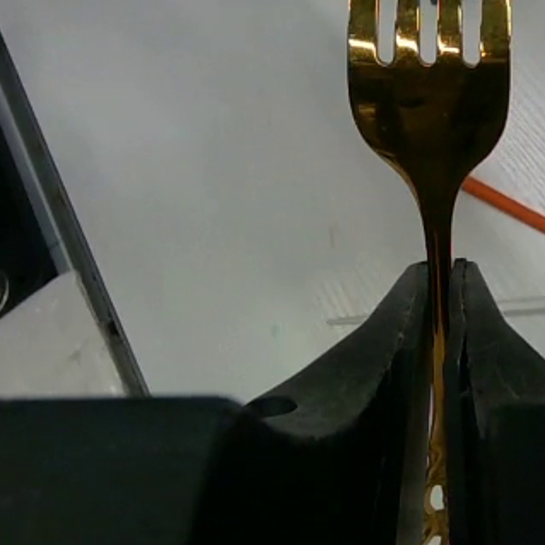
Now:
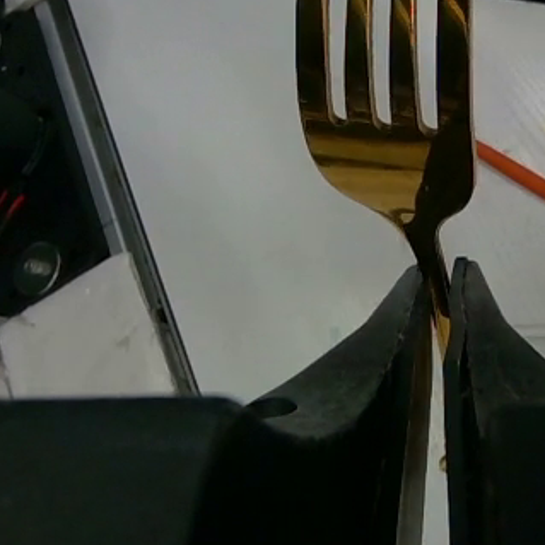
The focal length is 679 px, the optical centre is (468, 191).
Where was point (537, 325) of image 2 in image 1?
hidden
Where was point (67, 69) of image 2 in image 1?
[3, 99]
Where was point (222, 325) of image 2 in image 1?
[168, 331]
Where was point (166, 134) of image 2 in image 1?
[104, 154]
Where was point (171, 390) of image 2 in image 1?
[123, 396]
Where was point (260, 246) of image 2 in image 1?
[199, 254]
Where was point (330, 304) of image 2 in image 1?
[268, 303]
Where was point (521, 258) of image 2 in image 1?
hidden
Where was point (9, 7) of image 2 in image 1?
out of view
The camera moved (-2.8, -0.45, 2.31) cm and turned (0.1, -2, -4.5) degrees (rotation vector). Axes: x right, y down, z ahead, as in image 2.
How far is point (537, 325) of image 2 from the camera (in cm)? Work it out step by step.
Match in image 1: hidden, so can't triangulate
Depth by eye ≈ 29.8 cm
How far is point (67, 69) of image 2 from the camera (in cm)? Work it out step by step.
Match in image 1: (3, 99)
Lens distortion: too large to triangulate
Depth by eye ≈ 41.6 cm
